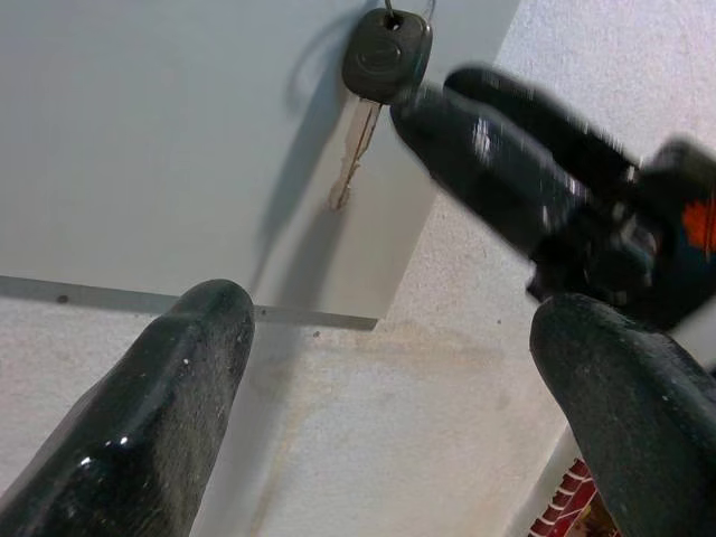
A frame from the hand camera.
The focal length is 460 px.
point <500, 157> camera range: 12 cm.
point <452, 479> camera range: 38 cm.
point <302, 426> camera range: 27 cm.
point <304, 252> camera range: 21 cm.
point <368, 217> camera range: 22 cm.
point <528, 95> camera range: 15 cm.
